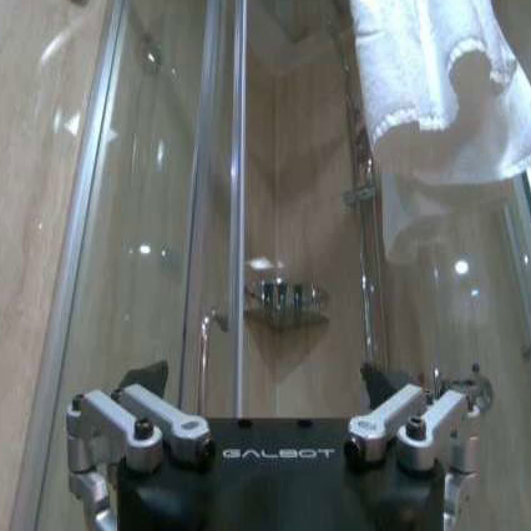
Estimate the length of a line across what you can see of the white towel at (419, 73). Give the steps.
Actual size: about 24.0 cm
Edge pixels: (362, 84), (514, 57)
Size in the image = sqrt((514 - 362)^2 + (84 - 57)^2) = 154 px
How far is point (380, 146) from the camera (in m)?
0.571
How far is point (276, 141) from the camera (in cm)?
174.0
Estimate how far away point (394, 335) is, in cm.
127.6
